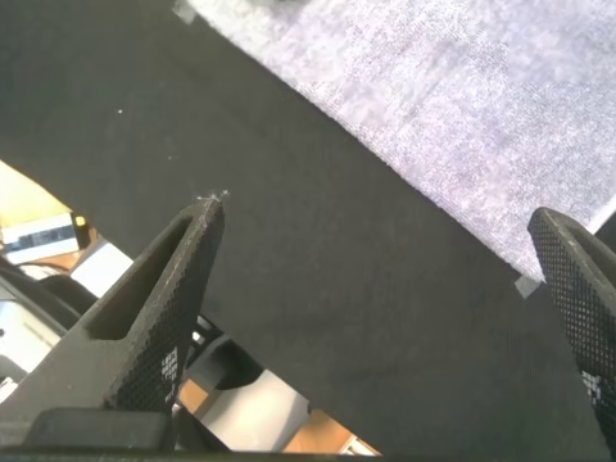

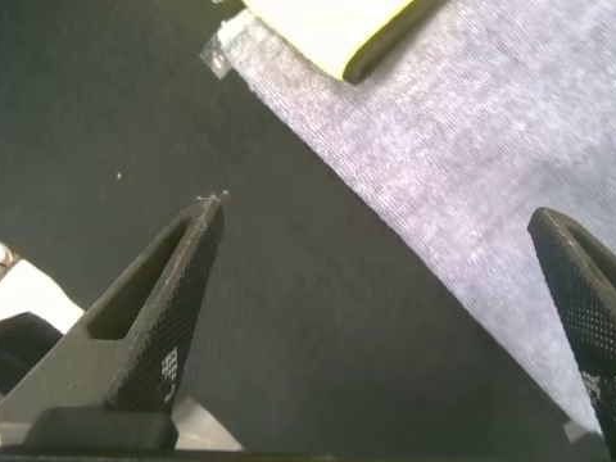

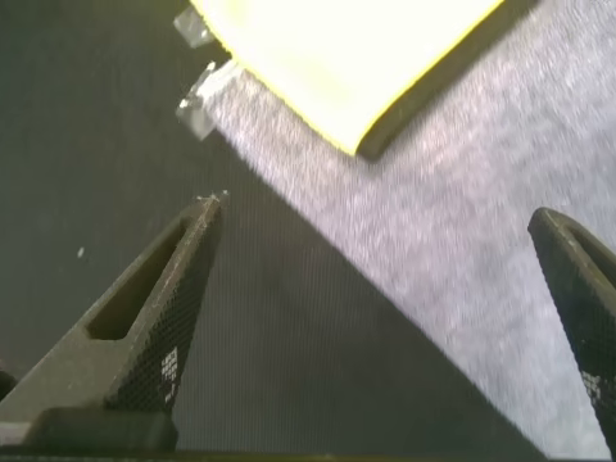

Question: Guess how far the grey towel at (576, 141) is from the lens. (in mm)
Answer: 176 mm

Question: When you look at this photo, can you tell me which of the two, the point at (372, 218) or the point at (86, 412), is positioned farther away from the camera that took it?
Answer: the point at (372, 218)

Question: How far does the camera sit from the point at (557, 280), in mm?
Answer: 104 mm

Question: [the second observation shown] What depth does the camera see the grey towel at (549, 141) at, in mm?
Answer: 218 mm

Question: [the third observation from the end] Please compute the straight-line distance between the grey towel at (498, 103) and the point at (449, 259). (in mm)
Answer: 112 mm

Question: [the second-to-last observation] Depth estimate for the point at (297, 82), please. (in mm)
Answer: 231 mm

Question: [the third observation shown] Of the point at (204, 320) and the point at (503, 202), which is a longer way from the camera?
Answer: the point at (204, 320)

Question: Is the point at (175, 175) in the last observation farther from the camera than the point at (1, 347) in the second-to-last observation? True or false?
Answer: false

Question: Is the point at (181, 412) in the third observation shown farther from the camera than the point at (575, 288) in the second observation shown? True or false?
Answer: true

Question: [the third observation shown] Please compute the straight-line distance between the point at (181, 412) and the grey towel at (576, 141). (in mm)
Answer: 240 mm

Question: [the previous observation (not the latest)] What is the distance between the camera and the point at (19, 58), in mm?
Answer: 251 mm

